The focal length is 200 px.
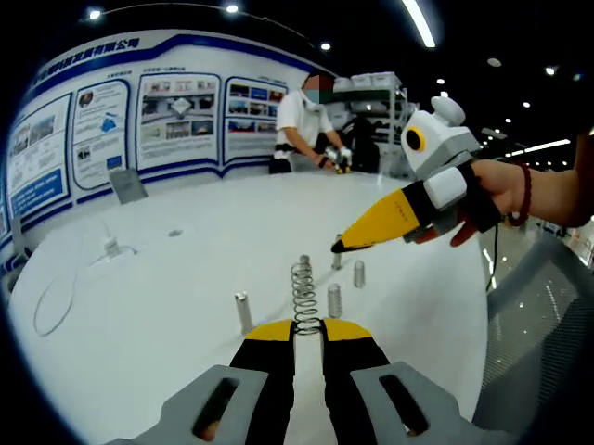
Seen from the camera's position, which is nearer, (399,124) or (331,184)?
(331,184)

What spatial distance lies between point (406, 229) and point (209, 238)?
393 mm

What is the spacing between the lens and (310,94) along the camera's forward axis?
128.9cm

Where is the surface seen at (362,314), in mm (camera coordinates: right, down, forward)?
(74, 108, 218)

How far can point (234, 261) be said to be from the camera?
0.32 m

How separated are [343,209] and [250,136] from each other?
7.014 ft

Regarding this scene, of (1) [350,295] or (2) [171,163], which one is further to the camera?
(2) [171,163]

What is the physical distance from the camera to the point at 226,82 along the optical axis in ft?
5.63

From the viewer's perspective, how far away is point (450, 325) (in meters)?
0.18

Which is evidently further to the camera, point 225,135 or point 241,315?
point 225,135

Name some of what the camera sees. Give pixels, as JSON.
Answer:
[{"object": "spring", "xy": [304, 295]}]

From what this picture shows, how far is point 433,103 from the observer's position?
13.5 cm

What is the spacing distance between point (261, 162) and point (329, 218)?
89.57 inches

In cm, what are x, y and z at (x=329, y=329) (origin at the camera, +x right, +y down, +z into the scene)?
(1.4, 5.2, 9.0)

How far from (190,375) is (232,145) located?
2421mm

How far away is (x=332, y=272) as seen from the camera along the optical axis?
30.5 centimetres

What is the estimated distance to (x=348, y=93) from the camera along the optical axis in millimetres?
2119

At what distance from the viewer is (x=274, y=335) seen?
0.09 metres
